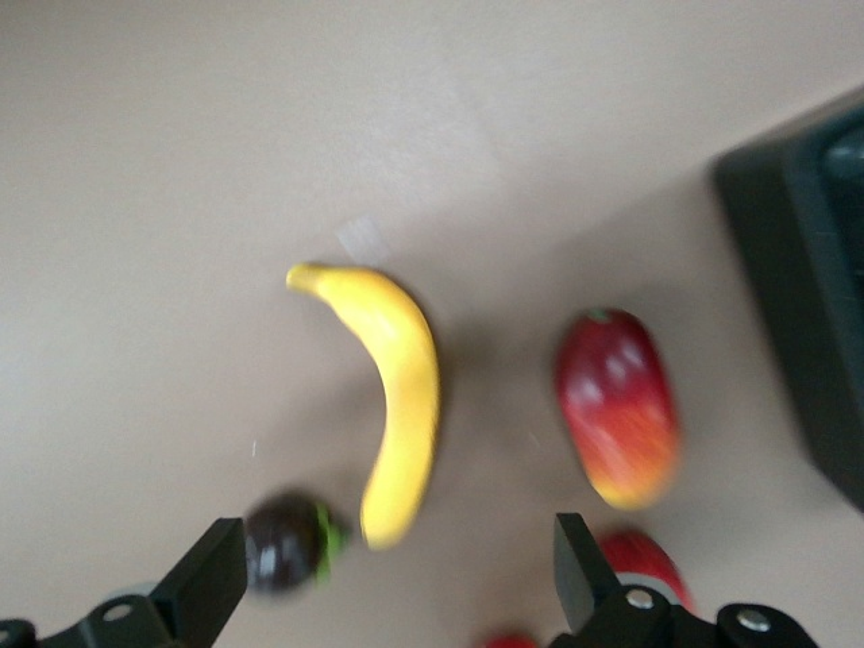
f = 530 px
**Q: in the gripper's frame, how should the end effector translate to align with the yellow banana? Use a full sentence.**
Getting the TCP in line with the yellow banana takes 1.2 cm left and 1.2 cm up.

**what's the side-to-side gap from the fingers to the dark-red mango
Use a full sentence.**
The lateral move that lines the hand up with the dark-red mango is 11.1 cm right.

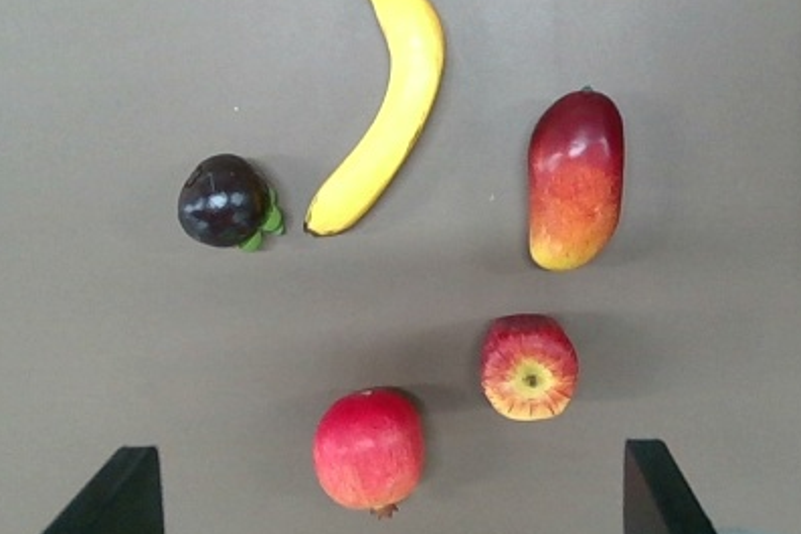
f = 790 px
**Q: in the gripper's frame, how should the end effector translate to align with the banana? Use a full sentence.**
Getting the TCP in line with the banana takes 3.2 cm left and 6.9 cm up.

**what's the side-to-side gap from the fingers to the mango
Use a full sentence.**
The lateral move that lines the hand up with the mango is 9.1 cm right.

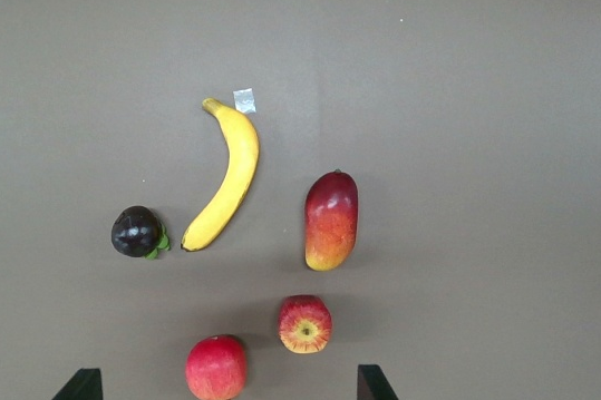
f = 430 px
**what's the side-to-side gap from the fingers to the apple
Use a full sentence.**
The lateral move that lines the hand up with the apple is 6.2 cm right.

